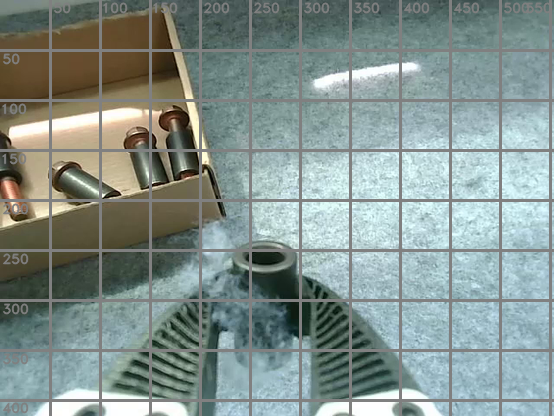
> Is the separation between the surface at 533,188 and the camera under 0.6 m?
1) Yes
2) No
1)
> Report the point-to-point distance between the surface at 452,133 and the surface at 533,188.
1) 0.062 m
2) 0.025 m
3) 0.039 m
1)
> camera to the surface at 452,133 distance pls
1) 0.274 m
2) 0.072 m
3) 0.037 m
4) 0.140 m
1)
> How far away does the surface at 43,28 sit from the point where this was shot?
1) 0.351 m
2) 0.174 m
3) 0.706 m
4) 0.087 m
1)
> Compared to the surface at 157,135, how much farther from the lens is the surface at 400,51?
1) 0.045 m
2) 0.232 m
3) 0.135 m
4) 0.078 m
1)
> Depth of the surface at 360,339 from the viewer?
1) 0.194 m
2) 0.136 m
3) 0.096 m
3)
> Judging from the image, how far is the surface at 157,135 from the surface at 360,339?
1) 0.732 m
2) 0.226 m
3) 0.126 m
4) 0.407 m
2)
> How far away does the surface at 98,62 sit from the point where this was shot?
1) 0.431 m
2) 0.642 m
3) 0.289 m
3)
